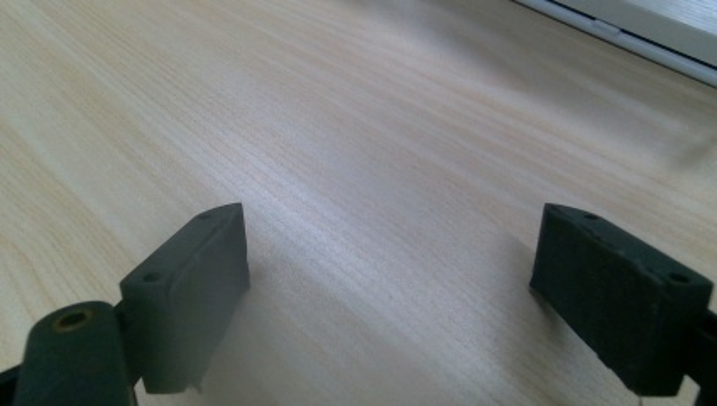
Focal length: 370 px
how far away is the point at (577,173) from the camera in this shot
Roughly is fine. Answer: 12 centimeters
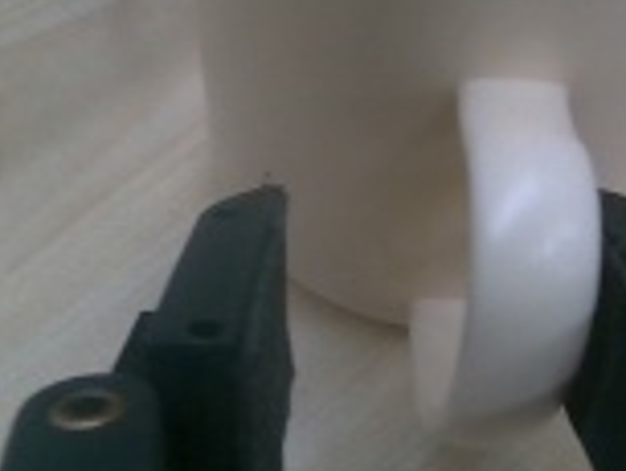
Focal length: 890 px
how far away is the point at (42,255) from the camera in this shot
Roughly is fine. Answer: 16 centimeters
